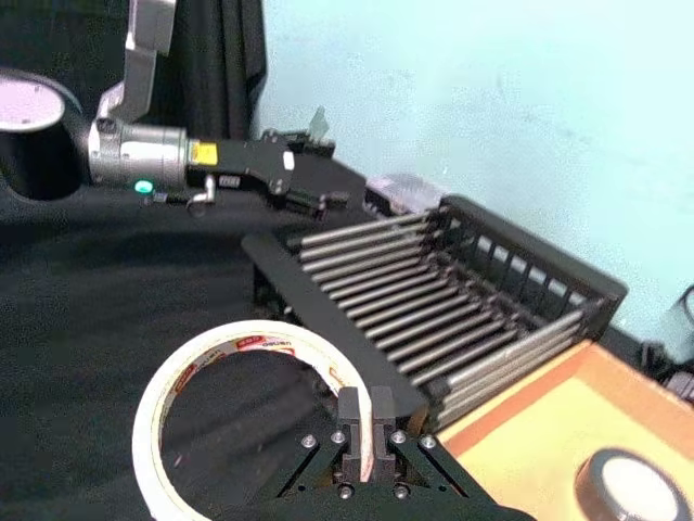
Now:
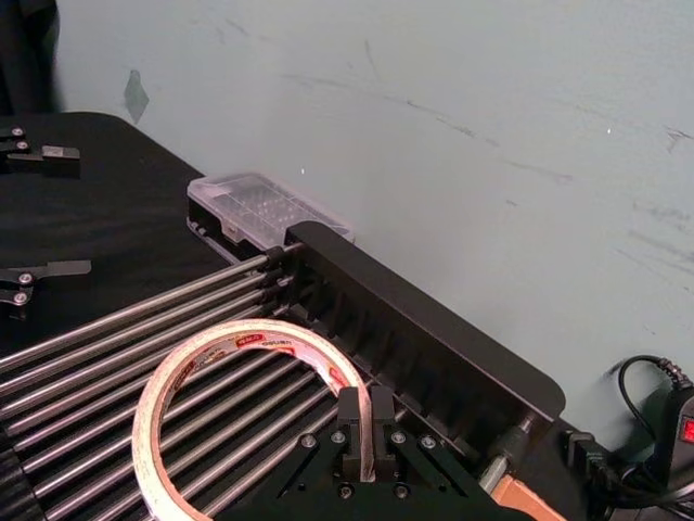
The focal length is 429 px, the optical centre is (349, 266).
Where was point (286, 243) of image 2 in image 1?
[441, 207]
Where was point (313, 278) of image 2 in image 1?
[458, 230]
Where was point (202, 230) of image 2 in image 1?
[375, 208]
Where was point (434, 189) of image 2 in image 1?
[545, 175]
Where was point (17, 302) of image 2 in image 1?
[321, 208]
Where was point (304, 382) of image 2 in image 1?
[450, 292]
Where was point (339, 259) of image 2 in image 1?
[477, 215]
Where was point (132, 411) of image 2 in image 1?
[350, 292]
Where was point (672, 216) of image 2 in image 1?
out of view
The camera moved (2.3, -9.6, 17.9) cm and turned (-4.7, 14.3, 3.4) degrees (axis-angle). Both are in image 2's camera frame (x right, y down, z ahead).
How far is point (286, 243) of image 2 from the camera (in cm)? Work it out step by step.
Match in image 1: (441, 207)
Lens distortion: small
Corrected for the turn = (441, 207) rotated by (4.7, -14.3, -3.4) degrees = (328, 170)
Disparity in y = 170 - 243 = -73 px
Pixels from centre = 170 - 266 = -96 px
Depth = (focal length × move down - pixels from centre × move ahead) / disparity = (429 × (-9.6) - (-96) × 17.9) / (-73) = (-4118.4 - (-1718.4)) / (-73) = -2400 / (-73) = 32.9 cm
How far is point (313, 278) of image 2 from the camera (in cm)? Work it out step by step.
Match in image 1: (458, 230)
Lens distortion: small
Corrected for the turn = (458, 230) rotated by (4.7, -14.3, -3.4) degrees = (346, 193)
Disparity in y = 193 - 278 = -85 px
Pixels from centre = 193 - 266 = -73 px
Depth = (focal length × move down - pixels from centre × move ahead) / disparity = (429 × (-9.6) - (-73) × 17.9) / (-85) = (-4118.4 - (-1306.7)) / (-85) = -2811.7 / (-85) = 33.1 cm
